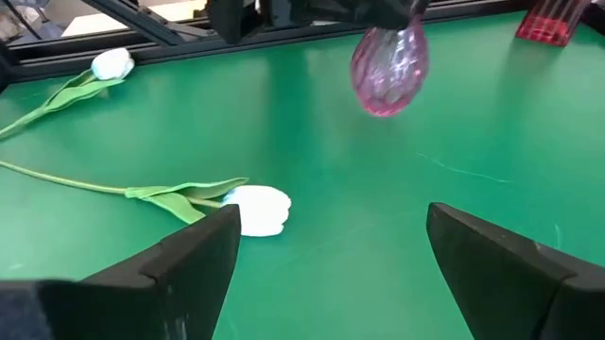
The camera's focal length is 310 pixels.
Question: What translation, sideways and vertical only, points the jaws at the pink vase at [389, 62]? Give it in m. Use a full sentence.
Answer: In the wrist camera view, aligning the jaws with the pink vase at [389, 62] takes a move of 0.052 m right and 0.049 m up.

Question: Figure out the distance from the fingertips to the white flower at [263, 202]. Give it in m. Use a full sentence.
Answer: The distance separating the white flower at [263, 202] from the fingertips is 0.115 m.

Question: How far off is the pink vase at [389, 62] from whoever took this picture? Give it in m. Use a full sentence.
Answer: From the lens, the pink vase at [389, 62] is about 0.218 m away.

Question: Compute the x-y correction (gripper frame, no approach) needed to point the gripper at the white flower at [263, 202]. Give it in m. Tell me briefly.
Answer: Move the gripper 0.037 m left and 0.044 m down.

